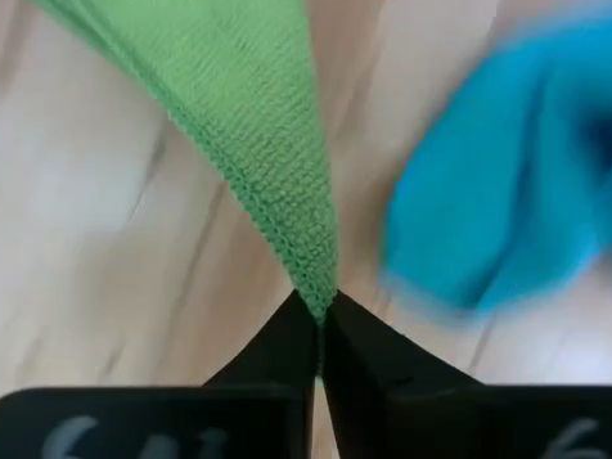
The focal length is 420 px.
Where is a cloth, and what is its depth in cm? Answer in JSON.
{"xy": [540, 183], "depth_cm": 15.1}
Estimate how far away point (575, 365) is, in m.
0.182
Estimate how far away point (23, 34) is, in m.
0.135
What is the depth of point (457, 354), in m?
0.171
